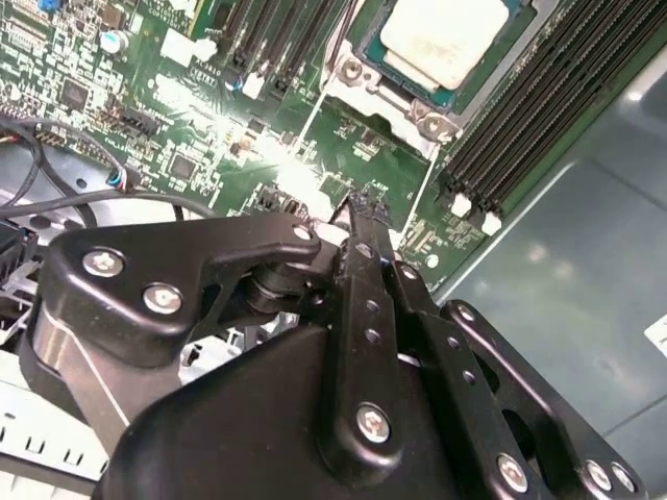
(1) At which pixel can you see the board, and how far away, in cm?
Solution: x=210, y=136, 20.6 cm
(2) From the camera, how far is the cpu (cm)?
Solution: It's roughly 17.4 cm from the lens.
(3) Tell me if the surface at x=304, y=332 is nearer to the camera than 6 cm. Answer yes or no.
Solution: no
